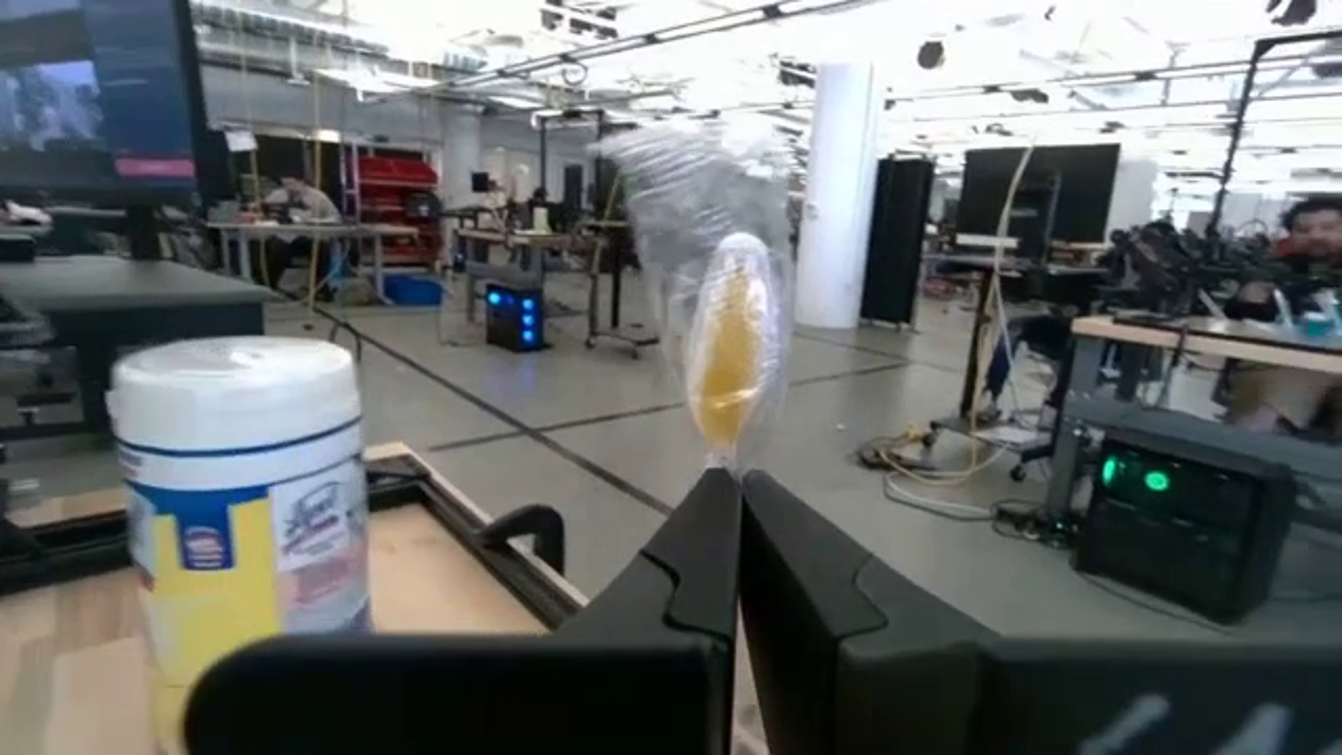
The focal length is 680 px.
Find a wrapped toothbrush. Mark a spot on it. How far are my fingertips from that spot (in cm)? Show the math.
Where the fingertips would meet: at (737, 495), depth ≈ 10.9 cm
Wrapped toothbrush: at (724, 315), depth ≈ 10.9 cm
Ahead = object depth - fingertip depth = 10.9 - 10.9 = 0.0 cm
Right of the fingertips ≈ -0.2 cm
Down from the fingertips ≈ -2.9 cm
Distance = sqrt(ahead^2 + right^2 + down^2) = sqrt(0.0^2 + (-0.2)^2 + (-2.9)^2) = 2.9 cm
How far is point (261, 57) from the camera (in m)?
5.24
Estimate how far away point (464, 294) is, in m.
6.18
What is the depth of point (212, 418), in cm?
30.8
